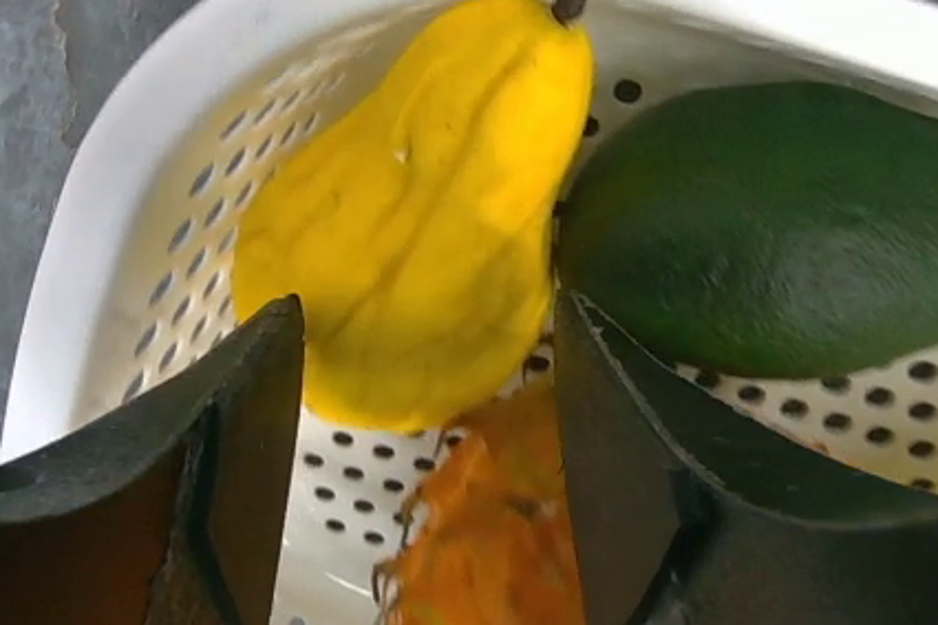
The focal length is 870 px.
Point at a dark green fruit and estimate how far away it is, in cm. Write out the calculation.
Position in the image: (769, 228)
Opposite edges: (826, 85), (826, 376)
Apparent size = 376 − 85 = 291 px
Real size ≈ 5.4 cm
Depth = focal length × real size / apparent size = 870 × 5.4 / 291 = 16.1 cm
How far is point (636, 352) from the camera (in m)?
0.115
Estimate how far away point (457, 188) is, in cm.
15.0
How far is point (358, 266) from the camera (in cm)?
15.4
